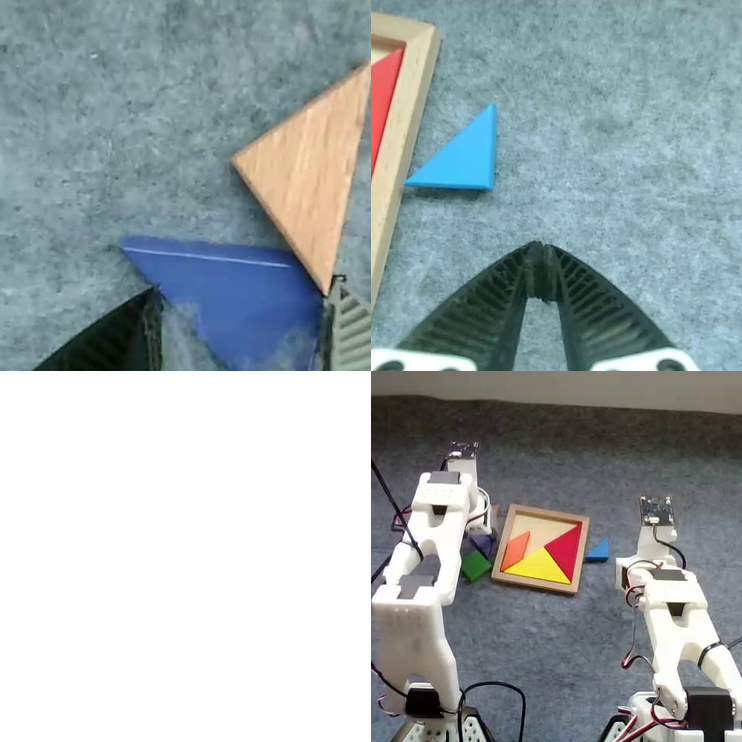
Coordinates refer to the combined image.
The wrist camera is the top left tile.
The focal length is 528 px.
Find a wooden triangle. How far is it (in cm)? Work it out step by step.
Location: (308, 173)
Opposite edges: (236, 153), (351, 177)
Size in the image = √((351 - 236)² + (177 - 153)²) = 117 px
Physical size ≈ 2.4 cm
Distance = focal length · physical size / size in the image = 528 · 2.4 / 117 = 10.8 cm
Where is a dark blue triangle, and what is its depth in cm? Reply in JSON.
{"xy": [220, 273], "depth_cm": 12.1}
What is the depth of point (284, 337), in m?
0.124
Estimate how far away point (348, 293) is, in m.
0.116
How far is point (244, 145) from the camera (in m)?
0.116
